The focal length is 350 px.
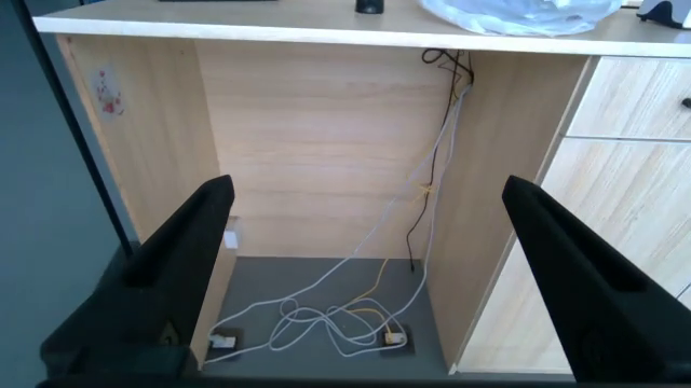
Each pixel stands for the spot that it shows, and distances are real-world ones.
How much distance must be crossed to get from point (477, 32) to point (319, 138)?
2.065ft

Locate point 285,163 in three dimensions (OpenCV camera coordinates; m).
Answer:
(-0.182, -0.120, 1.101)

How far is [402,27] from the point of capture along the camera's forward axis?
1.580ft

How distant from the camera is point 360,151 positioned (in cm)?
107.8

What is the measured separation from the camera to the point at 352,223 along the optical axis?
1273 mm

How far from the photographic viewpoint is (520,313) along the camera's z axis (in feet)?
2.85

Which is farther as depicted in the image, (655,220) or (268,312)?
(268,312)

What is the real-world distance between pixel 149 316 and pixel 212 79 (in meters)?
0.96

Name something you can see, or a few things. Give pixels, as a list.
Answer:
- bag [518,13]

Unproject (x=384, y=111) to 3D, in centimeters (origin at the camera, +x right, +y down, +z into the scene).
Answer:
(11.9, -25.7, 99.4)

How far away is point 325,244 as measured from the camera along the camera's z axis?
133.7 cm

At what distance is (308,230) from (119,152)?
30.44 inches

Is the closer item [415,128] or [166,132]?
[166,132]

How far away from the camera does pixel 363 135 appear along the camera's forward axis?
41.08 inches

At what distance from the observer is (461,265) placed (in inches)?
38.75

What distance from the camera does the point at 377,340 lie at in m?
1.13

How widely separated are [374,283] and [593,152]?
854 mm
